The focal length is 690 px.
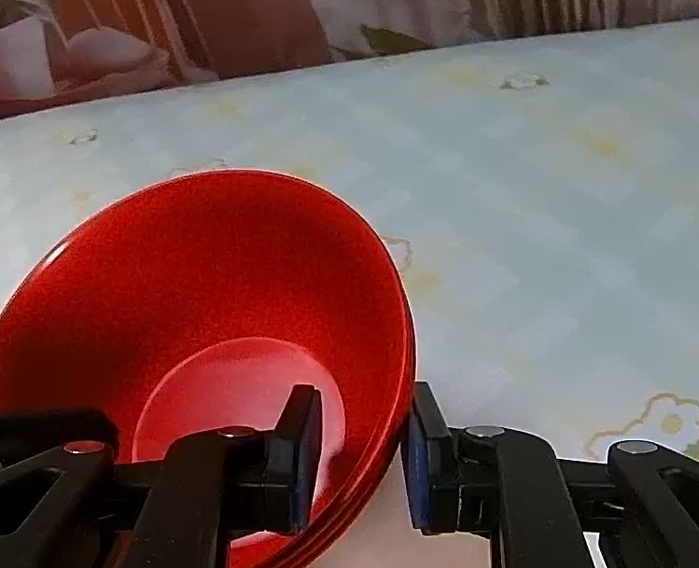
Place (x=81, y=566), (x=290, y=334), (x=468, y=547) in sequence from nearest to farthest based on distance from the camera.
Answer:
(x=81, y=566) < (x=290, y=334) < (x=468, y=547)

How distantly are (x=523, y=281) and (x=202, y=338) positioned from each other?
139 mm

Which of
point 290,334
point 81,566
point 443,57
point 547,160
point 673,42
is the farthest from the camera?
point 443,57

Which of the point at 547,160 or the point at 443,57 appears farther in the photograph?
the point at 443,57

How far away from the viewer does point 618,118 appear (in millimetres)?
322

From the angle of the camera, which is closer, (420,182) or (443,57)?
(420,182)

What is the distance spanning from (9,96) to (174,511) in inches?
27.14

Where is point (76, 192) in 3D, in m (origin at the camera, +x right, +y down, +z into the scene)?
(-0.178, -0.058, 0.429)

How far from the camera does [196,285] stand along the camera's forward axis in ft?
0.610

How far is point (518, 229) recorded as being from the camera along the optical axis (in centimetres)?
29.4

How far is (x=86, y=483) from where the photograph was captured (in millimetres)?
81

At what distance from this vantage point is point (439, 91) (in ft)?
1.259

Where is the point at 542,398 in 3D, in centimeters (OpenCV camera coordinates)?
(6.7, 4.1, 23.6)

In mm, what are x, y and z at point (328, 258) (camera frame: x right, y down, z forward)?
(-5, -6, 166)

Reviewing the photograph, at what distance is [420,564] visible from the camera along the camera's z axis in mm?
209

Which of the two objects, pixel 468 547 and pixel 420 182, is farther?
pixel 420 182

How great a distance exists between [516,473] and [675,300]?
0.187 m

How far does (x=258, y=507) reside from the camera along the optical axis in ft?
0.319

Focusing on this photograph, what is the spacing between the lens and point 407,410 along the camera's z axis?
0.414ft

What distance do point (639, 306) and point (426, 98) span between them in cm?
18.8

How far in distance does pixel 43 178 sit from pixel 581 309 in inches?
14.73

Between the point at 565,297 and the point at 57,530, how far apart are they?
0.742ft

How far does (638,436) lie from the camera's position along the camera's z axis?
0.214 m
